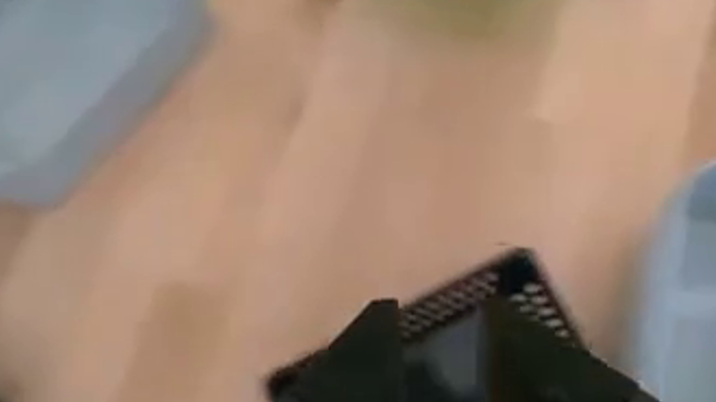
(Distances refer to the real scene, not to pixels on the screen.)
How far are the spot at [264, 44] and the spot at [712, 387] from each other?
34.0cm
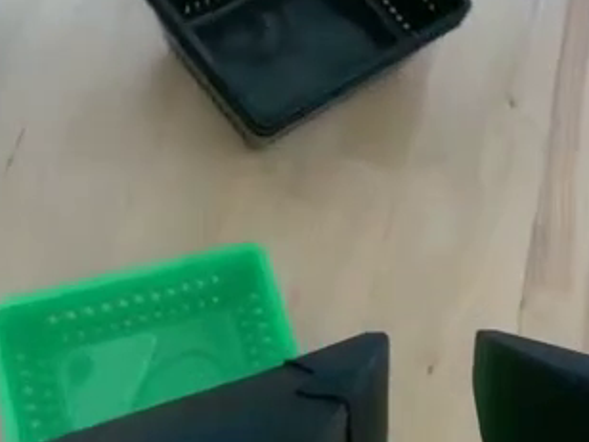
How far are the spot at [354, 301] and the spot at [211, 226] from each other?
9.2cm
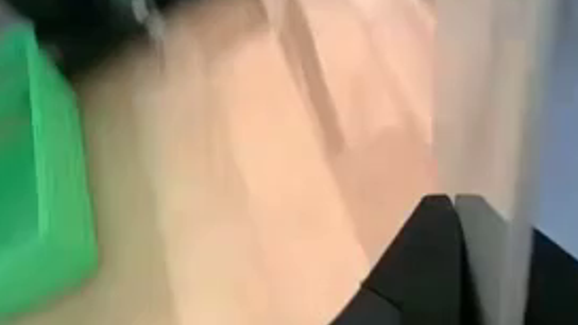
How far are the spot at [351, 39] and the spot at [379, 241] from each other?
12.8cm
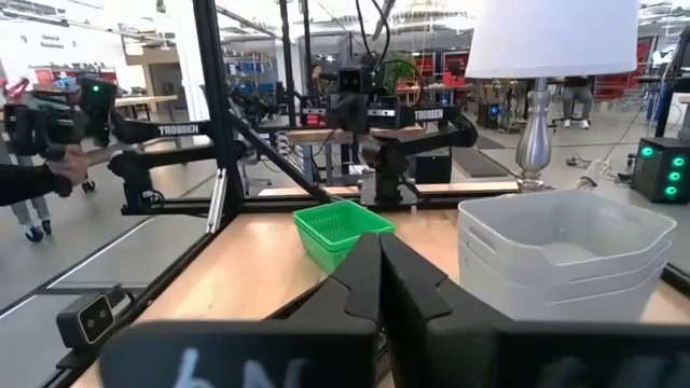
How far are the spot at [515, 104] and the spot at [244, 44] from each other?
358.8cm
